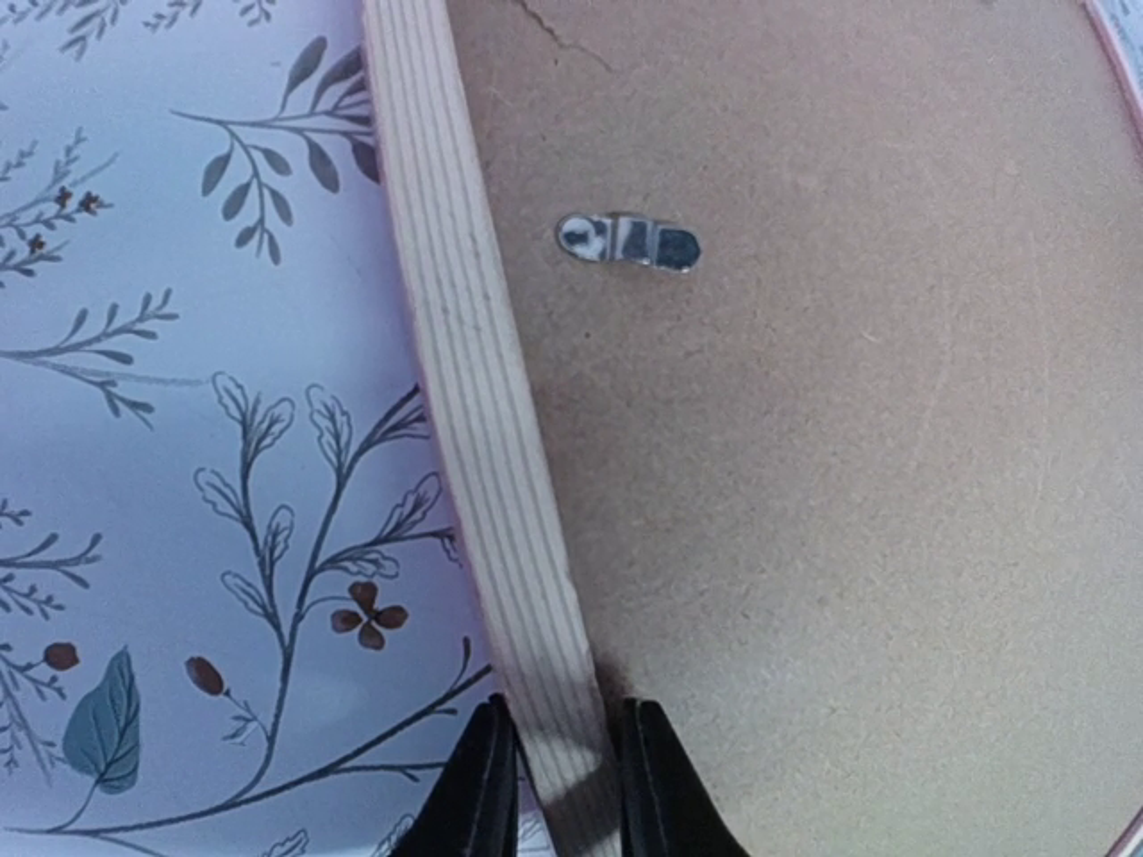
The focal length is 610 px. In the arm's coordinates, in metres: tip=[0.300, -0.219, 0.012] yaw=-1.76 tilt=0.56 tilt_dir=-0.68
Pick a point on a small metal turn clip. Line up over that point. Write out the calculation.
Small metal turn clip: at (636, 240)
Going straight down, the gripper lands at: (568, 728)
Error right in the image ≈ 0.013 m
Error up in the image ≈ 0.082 m
Image right, in the arm's axes = (cos(yaw), sin(yaw)) = (cos(-1.76), sin(-1.76)) = (-0.188, -0.982)
Image up, in the arm's axes = (-sin(yaw), cos(yaw)) = (0.982, -0.188)
Move = error right · image right + error up · image up = 0.013 · (-0.188, -0.982) + 0.082 · (0.982, -0.188) = (0.078, -0.028) m
Goal = tip + move = (0.300, -0.219) + (0.078, -0.028) = (0.378, -0.247) m
Length of the move = √(0.078² + (-0.028)²) = 0.083 m
Lined up before moving (within 0.02 m)? 0.083 ≥ 0.02, so no
